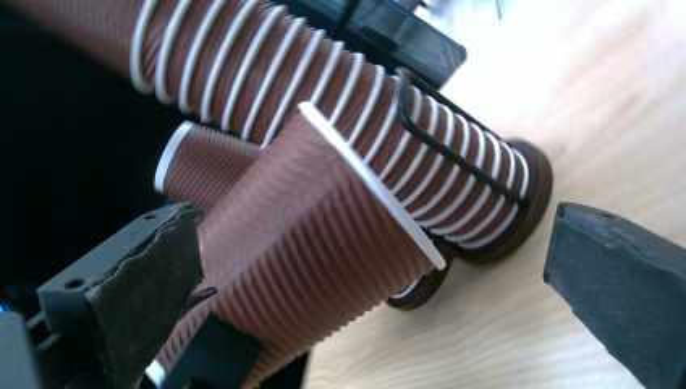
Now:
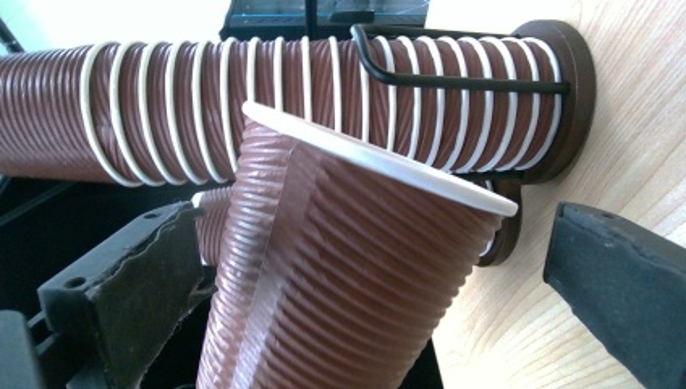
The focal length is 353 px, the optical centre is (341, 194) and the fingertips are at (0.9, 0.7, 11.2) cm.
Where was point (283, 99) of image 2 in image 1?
[321, 97]
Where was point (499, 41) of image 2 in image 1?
[496, 142]
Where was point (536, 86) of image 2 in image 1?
[506, 191]
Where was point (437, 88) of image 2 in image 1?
[439, 153]
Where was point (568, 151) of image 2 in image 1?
[503, 250]
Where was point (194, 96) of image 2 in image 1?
[250, 52]
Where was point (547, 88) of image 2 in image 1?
[513, 196]
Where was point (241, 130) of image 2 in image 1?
[274, 102]
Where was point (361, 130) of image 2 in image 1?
[367, 153]
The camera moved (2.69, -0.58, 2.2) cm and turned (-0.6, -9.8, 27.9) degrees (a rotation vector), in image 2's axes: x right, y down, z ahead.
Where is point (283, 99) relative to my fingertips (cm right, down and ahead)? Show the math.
Match in image 1: (321, 97)
Lens distortion: small
With the camera's turn undone = (321, 97) rotated by (0.6, 9.8, -27.9) degrees = (335, 100)
Shift in x = 335 − 283 = 52 px
Pixels from centre = 335 − 341 = -6 px
Depth = (focal length × move right − pixels from centre × move ahead) ÷ shift = (353 × 2.69 − (-6) × 2.2) ÷ 52 = (949.57 − (-13.2)) ÷ 52 = 962.77 ÷ 52 = 18.5 cm
Right of the camera = (x − centre x) × depth ÷ focal length = (283 − 341) × 18.5 ÷ 353 = -3.0 cm
Down from the camera = (y − centre y) × depth ÷ focal length = (99 − 194) × 18.5 ÷ 353 = -5.0 cm
Offset = (right, down, depth) − fingertips = (-3.0, -5.0, 18.5) − (0.9, 0.7, 11.2) = (-3.9, -5.7, 7.3) cm
Between the fingers? no
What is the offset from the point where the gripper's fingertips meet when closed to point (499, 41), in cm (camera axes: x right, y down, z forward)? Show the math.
Match in image 1: (496, 142)
Lens distortion: small
With the camera's turn undone = (496, 142) rotated by (0.6, 9.8, -27.9) degrees = (524, 46)
Shift in x = 524 − 499 = 25 px
Pixels from centre = 524 − 341 = 183 px
Depth = (focal length × move right − pixels from centre × move ahead) ÷ shift = (353 × 2.69 − 183 × 2.2) ÷ 25 = (949.57 − 402.6) ÷ 25 = 546.97 ÷ 25 = 21.9 cm
Right of the camera = (x − centre x) × depth ÷ focal length = (499 − 341) × 21.9 ÷ 353 = 9.8 cm
Down from the camera = (y − centre y) × depth ÷ focal length = (41 − 194) × 21.9 ÷ 353 = -9.5 cm
Offset = (right, down, depth) − fingertips = (9.8, -9.5, 21.9) − (0.9, 0.7, 11.2) = (8.9, -10.2, 10.7) cm
Between the fingers? no
